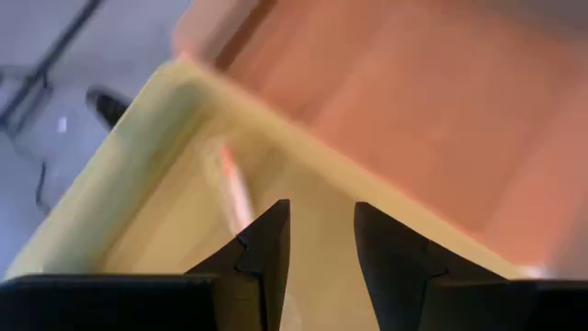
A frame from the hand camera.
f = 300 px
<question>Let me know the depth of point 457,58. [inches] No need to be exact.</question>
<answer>9in.</answer>
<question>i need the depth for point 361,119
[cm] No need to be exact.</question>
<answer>24cm.</answer>
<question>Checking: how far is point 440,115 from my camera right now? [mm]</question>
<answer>232mm.</answer>
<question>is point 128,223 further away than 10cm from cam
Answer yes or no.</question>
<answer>Yes.</answer>
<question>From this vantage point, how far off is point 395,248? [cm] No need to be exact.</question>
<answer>7cm.</answer>
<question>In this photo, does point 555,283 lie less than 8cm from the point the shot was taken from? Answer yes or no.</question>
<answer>Yes.</answer>
